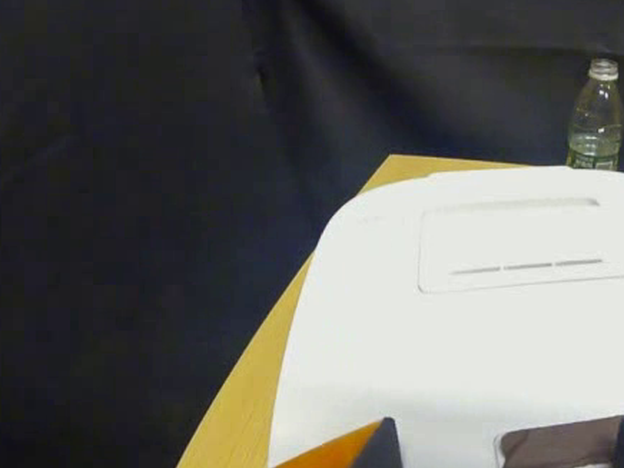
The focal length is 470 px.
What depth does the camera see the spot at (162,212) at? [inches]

Approximately 25.3 inches

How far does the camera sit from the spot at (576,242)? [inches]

Approximately 7.0 inches

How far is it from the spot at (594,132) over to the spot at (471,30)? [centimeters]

Approximately 26.9 centimeters

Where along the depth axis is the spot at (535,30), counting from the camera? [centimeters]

Approximately 48.8 centimeters

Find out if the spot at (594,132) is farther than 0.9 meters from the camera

No

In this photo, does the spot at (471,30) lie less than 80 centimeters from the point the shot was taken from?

Yes

